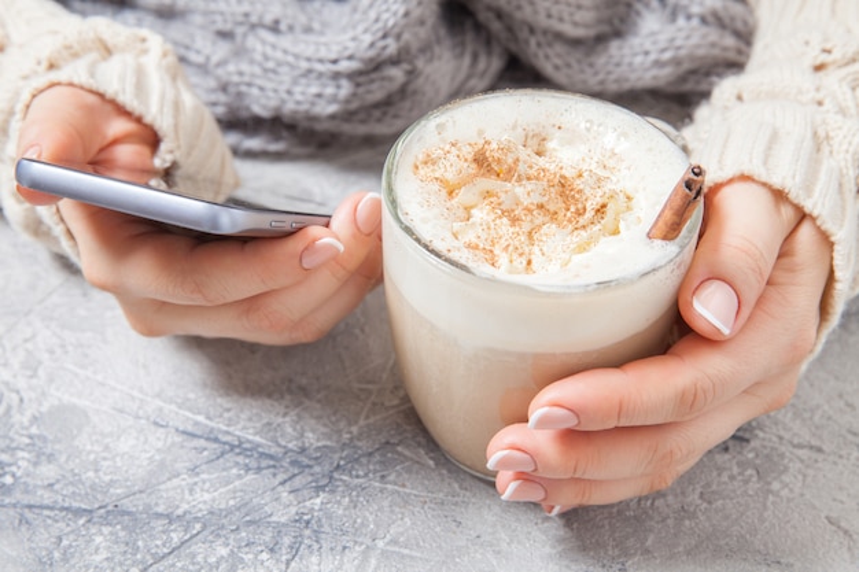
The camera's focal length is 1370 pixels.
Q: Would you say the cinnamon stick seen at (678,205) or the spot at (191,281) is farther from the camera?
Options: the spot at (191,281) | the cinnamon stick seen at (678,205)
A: the spot at (191,281)
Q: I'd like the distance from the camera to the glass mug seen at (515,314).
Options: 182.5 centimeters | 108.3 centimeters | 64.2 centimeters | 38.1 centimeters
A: 38.1 centimeters
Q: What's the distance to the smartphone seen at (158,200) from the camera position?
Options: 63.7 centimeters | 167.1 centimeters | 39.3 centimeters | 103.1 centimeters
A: 39.3 centimeters
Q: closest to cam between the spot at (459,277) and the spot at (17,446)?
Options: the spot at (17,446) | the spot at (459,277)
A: the spot at (459,277)
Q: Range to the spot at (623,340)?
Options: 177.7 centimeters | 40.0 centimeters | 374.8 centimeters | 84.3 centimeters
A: 40.0 centimeters
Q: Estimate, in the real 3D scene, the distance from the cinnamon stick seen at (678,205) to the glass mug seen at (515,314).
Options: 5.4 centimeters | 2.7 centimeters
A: 5.4 centimeters
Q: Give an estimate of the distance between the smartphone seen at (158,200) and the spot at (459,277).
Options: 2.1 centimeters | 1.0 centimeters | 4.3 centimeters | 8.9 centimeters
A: 8.9 centimeters
